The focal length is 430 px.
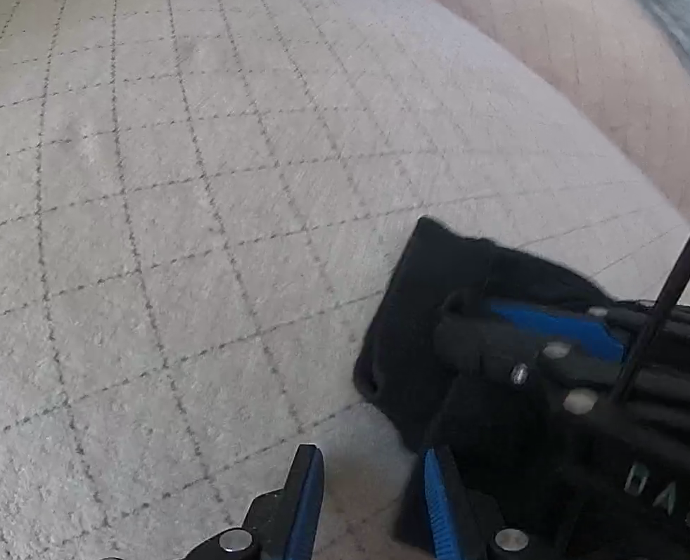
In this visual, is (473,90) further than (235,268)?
Yes

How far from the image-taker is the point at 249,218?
0.175 meters

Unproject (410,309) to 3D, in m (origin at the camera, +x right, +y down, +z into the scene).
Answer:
(0.027, 0.012, 0.177)

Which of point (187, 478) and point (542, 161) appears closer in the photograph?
point (187, 478)

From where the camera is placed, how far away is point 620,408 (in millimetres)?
82

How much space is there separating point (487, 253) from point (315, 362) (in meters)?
0.104

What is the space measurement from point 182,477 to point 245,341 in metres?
0.052

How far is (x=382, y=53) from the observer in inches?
11.61

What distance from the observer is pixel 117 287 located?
0.137 metres

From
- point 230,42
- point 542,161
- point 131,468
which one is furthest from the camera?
point 542,161

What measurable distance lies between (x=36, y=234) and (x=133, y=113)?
0.247 ft

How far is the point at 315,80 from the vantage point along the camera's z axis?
0.241 metres

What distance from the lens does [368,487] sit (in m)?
0.139

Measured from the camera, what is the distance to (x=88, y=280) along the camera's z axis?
13.3cm

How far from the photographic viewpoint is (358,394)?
15.7cm

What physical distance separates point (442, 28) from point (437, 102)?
168mm

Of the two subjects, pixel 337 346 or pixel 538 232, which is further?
pixel 538 232

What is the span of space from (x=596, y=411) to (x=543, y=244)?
0.199m

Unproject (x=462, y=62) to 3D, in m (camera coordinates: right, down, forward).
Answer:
(0.103, -0.205, 0.355)

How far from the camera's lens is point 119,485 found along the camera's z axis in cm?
10.7

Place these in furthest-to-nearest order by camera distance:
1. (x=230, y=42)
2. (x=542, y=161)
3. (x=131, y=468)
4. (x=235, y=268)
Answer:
(x=542, y=161)
(x=230, y=42)
(x=235, y=268)
(x=131, y=468)

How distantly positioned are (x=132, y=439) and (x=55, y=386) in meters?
0.031

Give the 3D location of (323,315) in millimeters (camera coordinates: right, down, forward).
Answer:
(-8, 14, 168)
